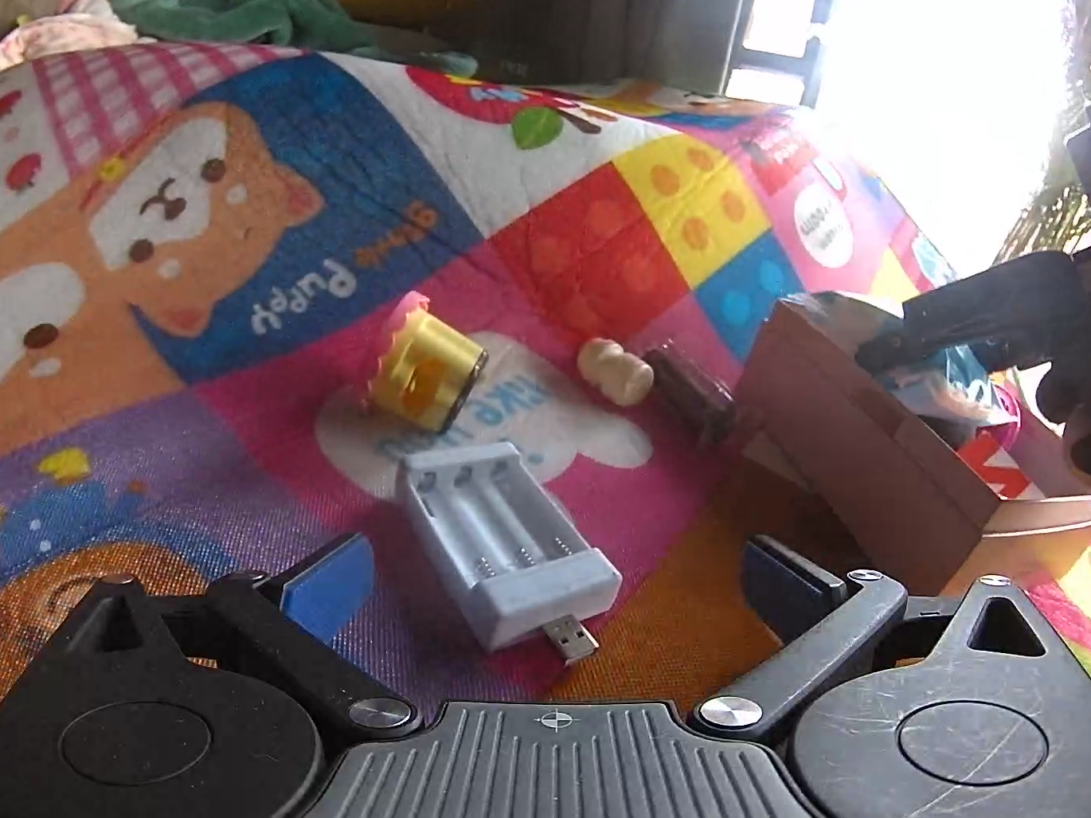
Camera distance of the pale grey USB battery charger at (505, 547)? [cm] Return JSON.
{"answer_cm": 20}
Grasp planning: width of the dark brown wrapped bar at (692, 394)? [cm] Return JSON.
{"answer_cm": 3}
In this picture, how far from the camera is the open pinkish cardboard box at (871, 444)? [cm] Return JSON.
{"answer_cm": 26}
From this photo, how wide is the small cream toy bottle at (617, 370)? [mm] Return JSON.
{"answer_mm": 27}
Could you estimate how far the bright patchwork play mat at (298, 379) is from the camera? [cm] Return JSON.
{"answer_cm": 26}
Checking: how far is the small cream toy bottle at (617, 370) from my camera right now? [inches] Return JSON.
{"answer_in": 12}
